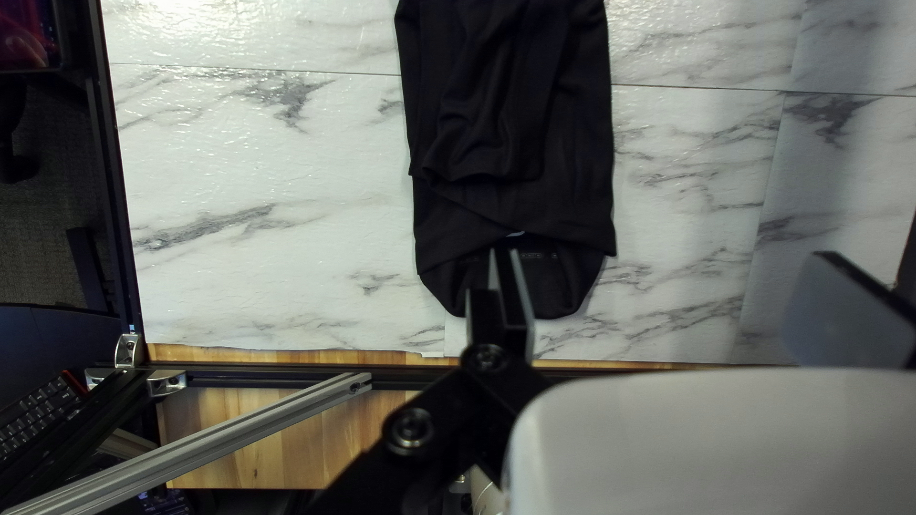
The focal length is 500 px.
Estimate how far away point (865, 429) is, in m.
0.070
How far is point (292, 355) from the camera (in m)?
0.523
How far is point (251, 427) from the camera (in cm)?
43.0
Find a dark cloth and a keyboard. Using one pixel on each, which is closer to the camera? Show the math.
Dark cloth: at (504, 57), depth ≈ 41.4 cm
Keyboard: at (55, 397), depth ≈ 69.9 cm
Comparison: 41.4 < 69.9
Closer: dark cloth
